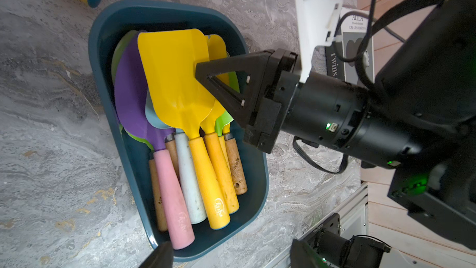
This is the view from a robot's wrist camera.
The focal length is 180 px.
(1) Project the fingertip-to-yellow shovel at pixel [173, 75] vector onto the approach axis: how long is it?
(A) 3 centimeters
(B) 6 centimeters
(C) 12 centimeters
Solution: C
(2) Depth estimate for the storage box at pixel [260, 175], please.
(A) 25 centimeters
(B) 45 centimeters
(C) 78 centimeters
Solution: A
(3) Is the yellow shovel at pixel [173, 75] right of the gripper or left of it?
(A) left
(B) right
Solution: A
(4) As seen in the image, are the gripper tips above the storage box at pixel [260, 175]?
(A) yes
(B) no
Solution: B
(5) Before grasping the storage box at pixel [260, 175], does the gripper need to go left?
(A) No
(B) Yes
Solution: A
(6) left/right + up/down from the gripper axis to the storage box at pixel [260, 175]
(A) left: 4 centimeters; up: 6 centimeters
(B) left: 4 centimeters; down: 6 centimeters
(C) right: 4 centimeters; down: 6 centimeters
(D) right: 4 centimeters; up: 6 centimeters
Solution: C
